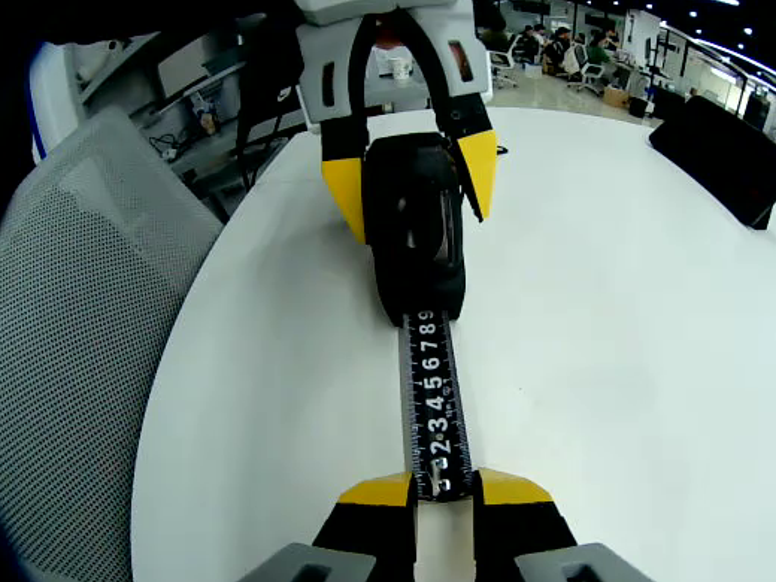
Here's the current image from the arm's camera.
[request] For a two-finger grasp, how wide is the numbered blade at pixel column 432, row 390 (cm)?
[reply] To grasp the numbered blade at pixel column 432, row 390, the gripper must open about 2.3 cm.
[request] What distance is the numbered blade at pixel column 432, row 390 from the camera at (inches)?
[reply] The z-distance from the camera to the numbered blade at pixel column 432, row 390 is 5.5 in.
